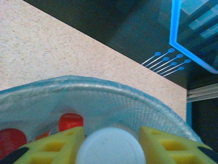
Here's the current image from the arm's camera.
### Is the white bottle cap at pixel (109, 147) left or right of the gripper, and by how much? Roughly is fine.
1 mm to the left

